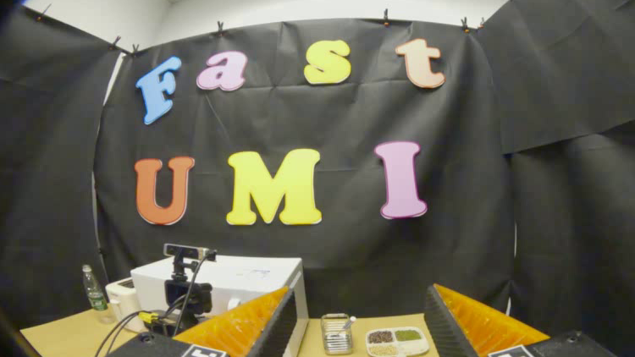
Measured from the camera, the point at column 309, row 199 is 39.5 in away.
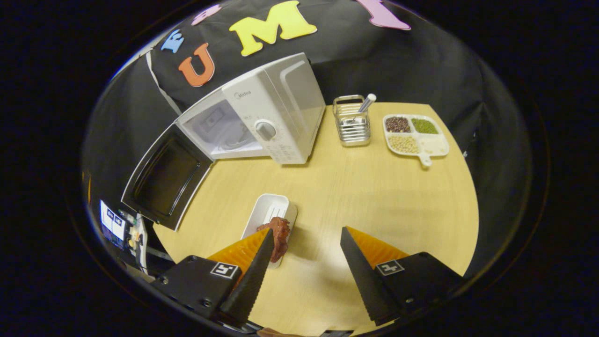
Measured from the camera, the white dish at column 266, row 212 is 10.7 in away.
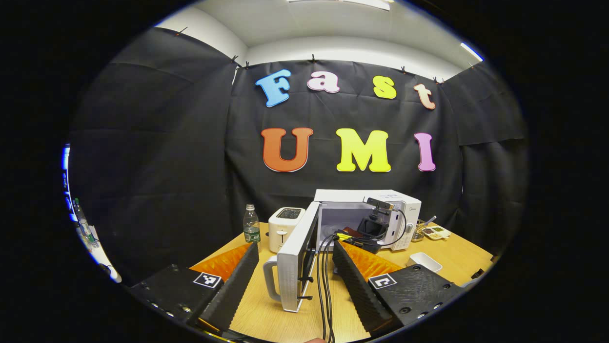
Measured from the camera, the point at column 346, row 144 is 35.3 in away.
